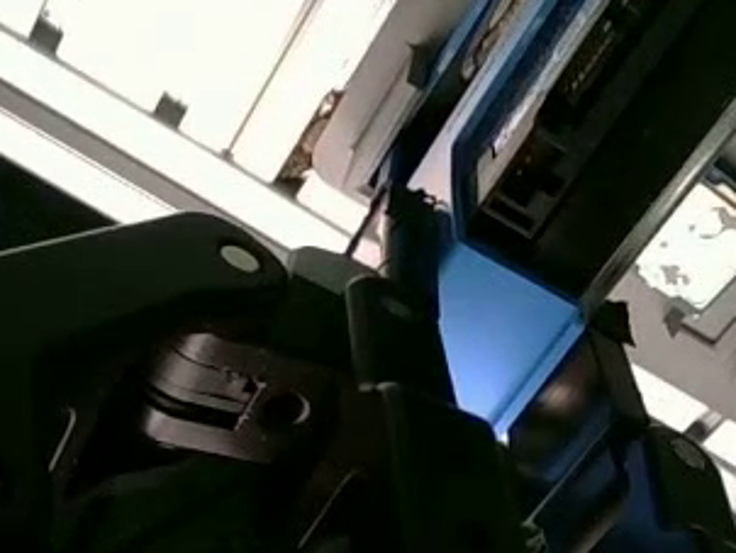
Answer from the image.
Operator: How far is the point at (559, 444) from me, looking through this camera? Round it.
Robot: About 13 cm
Operator: I'm wondering how far the point at (588, 444) is from the point at (415, 468). Round it.
Robot: About 5 cm
Operator: farther from camera: the point at (415, 468) than the point at (644, 417)? Return a boolean.
Robot: False
Operator: Let me know the depth of the point at (374, 37). Round it.
Robot: About 27 cm
